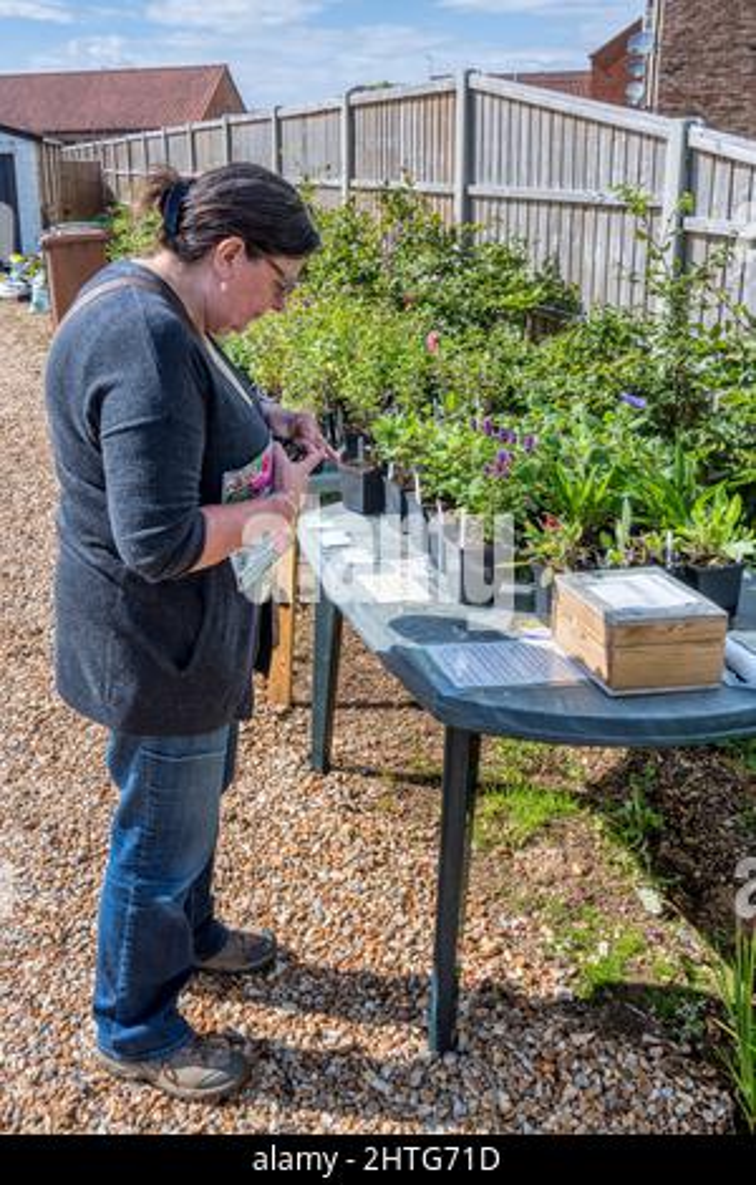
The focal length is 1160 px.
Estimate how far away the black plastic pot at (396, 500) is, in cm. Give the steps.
Edge pixels: (392, 478), (391, 515)
Real size ≈ 10.0 cm
Size in the image = √((392 - 391)² + (515 - 478)²) = 37 px
Distance from the camera = focal length · real size / size in the image = 1160 · 10.0 / 37 = 313.5 cm
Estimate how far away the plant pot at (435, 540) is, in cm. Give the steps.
Edge pixels: (433, 509), (439, 571)
Real size ≈ 14.7 cm
Size in the image = √((439 - 433)² + (571 - 509)²) = 62 px
Distance from the camera = focal length · real size / size in the image = 1160 · 14.7 / 62 = 275.0 cm
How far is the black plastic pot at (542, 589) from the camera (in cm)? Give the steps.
Edge pixels: (543, 565), (543, 621)
Real size ≈ 11.8 cm
Size in the image = 621 - 565 = 56 px
Distance from the camera = focal length · real size / size in the image = 1160 · 11.8 / 56 = 244.4 cm
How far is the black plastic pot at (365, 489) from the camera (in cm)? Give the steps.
Edge pixels: (362, 464), (362, 515)
Real size ≈ 14.1 cm
Size in the image = 515 - 464 = 51 px
Distance from the camera = focal length · real size / size in the image = 1160 · 14.1 / 51 = 320.7 cm
